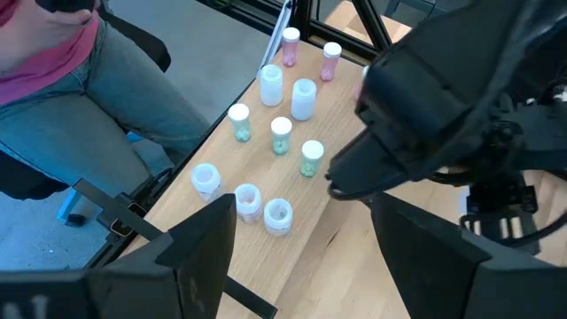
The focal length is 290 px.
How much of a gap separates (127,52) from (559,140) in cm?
73.5

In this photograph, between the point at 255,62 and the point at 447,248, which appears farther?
the point at 255,62

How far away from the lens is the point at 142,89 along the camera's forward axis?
66.1cm

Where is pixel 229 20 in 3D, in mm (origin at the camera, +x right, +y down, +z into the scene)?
(-374, -913, 1862)

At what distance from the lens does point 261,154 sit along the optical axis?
42.1 cm

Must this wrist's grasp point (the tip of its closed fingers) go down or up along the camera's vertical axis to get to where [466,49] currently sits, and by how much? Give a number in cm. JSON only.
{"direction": "up", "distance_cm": 7.8}

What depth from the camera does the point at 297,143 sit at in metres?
0.432

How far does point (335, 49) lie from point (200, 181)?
10.96 inches

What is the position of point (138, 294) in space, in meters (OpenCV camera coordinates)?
(-0.024, 0.022, 0.045)

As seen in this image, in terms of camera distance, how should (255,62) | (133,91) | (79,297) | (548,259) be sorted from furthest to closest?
(255,62) > (133,91) > (548,259) > (79,297)

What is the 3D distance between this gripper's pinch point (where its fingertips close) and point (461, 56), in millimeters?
120

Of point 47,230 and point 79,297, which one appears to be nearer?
point 79,297

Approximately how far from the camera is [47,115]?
54.3 cm

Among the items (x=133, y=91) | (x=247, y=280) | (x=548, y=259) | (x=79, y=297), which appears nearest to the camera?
(x=79, y=297)

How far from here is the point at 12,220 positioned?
1.240m

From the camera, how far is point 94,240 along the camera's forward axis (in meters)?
1.211

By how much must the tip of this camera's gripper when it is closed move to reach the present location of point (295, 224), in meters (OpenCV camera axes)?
(0.001, 0.068, 0.264)

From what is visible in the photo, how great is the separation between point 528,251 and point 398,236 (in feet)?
0.713

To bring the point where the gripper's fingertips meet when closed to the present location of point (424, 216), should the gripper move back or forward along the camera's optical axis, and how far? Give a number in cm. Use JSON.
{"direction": "back", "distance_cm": 2.7}

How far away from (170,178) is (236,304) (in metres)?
0.195

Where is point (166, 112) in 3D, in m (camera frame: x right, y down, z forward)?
(-0.308, -0.120, 0.721)

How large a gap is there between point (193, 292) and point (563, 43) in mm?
440

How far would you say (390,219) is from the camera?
9.6 cm

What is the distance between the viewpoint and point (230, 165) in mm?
411

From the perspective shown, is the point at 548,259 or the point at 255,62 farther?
the point at 255,62

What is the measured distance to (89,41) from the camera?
54.5 cm

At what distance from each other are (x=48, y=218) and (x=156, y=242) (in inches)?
62.64
